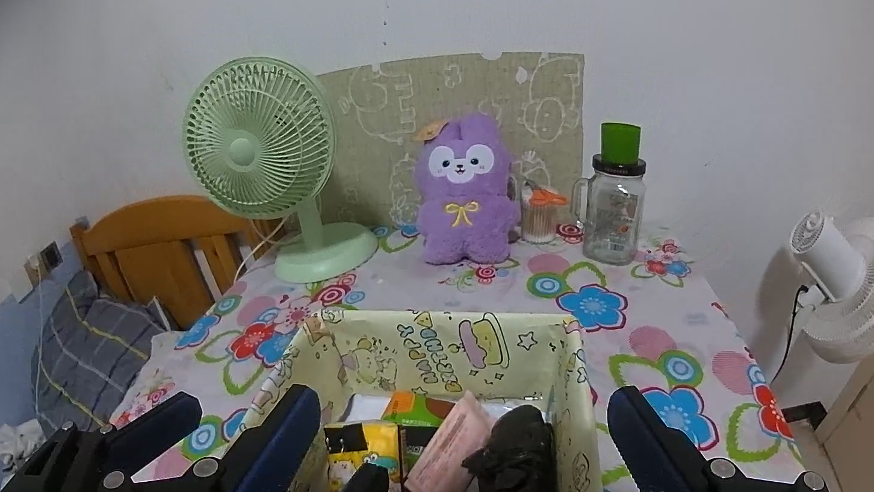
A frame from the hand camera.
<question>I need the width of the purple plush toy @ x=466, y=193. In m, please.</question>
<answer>0.123</answer>
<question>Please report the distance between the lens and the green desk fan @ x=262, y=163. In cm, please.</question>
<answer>36.9</answer>
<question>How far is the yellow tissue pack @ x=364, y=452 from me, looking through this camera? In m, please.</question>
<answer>0.204</answer>
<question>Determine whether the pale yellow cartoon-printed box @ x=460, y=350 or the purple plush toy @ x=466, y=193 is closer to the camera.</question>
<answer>pale yellow cartoon-printed box</answer>
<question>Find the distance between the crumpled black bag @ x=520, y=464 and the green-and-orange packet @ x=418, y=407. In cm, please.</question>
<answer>9.4</answer>
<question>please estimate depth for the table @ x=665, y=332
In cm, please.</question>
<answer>35.7</answer>
